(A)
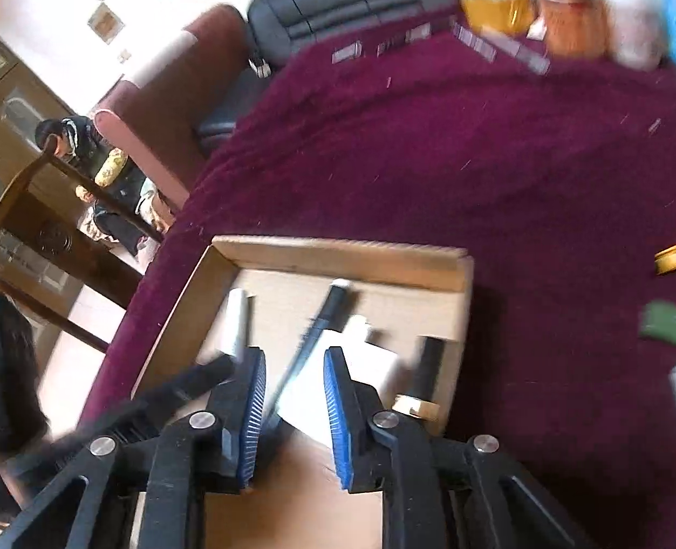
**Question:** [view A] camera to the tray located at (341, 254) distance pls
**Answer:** Maybe 7.8 inches.

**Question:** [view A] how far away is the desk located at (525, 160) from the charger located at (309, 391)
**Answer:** About 8.5 inches apart.

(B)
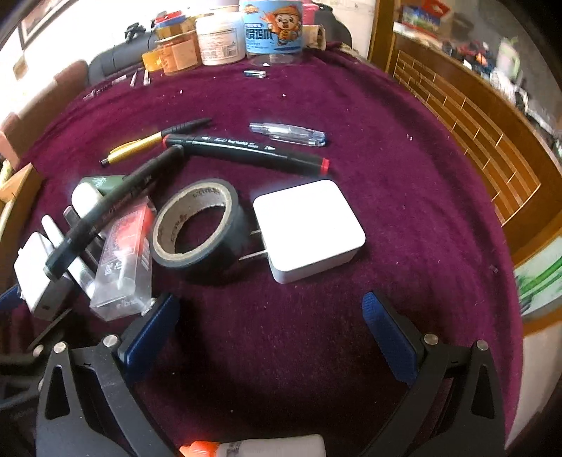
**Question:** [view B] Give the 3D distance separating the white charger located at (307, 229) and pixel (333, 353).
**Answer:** roughly 2.6 inches

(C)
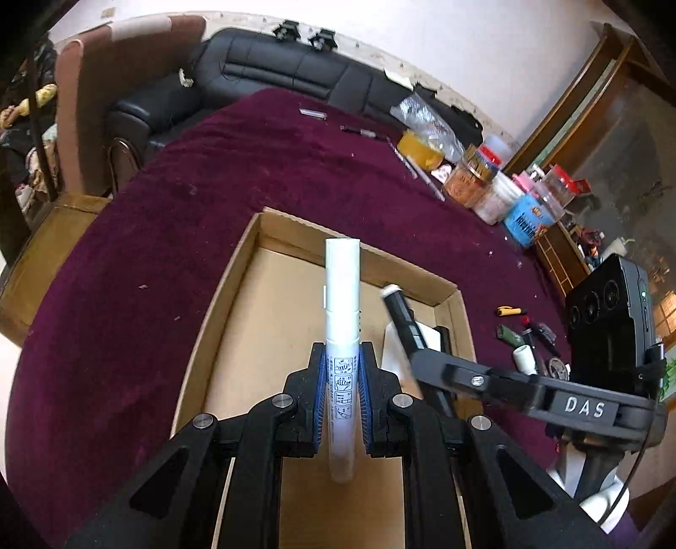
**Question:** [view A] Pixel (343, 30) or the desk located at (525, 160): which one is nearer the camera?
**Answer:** It looks like the desk located at (525, 160) is nearer.

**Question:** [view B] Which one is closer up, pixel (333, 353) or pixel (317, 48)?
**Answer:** Should be pixel (333, 353).

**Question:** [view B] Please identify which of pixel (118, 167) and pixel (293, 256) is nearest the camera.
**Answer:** It's pixel (293, 256).

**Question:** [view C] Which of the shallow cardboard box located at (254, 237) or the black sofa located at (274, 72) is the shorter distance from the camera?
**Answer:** The shallow cardboard box is closer to the camera.

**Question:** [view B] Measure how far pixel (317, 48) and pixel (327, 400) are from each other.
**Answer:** approx 18.2 inches

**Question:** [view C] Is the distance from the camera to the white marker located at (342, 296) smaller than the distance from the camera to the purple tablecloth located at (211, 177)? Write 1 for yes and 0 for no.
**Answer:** 1

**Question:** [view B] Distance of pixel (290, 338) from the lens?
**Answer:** Around 3.9 inches.

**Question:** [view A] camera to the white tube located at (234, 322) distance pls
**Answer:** Close to 9.5 inches.

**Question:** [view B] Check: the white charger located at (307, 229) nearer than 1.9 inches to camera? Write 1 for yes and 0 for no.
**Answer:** 0

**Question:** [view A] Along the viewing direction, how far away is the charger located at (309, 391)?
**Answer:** 6.4 inches, roughly.

